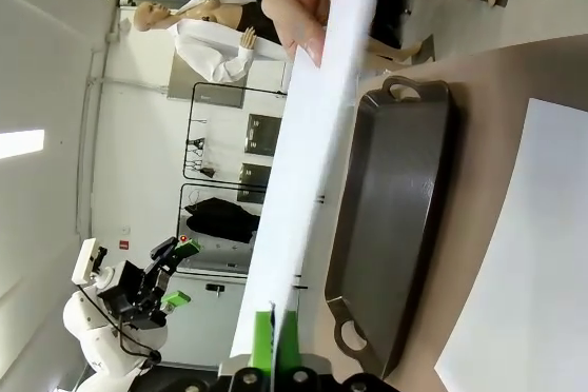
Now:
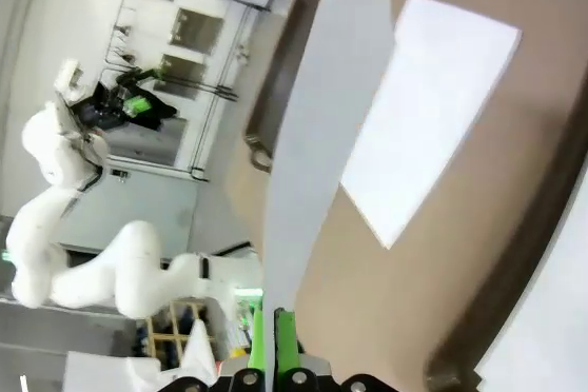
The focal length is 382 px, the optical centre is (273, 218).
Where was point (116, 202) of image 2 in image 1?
[213, 317]
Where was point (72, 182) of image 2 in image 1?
[121, 374]
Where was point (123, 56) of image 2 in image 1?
[201, 170]
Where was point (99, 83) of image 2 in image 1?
[128, 264]
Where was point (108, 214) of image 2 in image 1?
[206, 328]
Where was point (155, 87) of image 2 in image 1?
[239, 198]
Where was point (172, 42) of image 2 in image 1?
[248, 150]
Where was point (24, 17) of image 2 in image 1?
[95, 139]
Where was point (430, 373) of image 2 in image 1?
out of view
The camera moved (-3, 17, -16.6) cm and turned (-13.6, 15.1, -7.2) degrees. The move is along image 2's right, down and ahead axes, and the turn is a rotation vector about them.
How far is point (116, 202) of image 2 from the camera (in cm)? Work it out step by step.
Match in image 1: (213, 317)
Lens distortion: too large to triangulate
Estimated depth ≈ 460.5 cm
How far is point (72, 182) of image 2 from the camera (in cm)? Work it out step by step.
Match in image 1: (121, 374)
Lens distortion: too large to triangulate
Estimated depth ≈ 71.8 cm
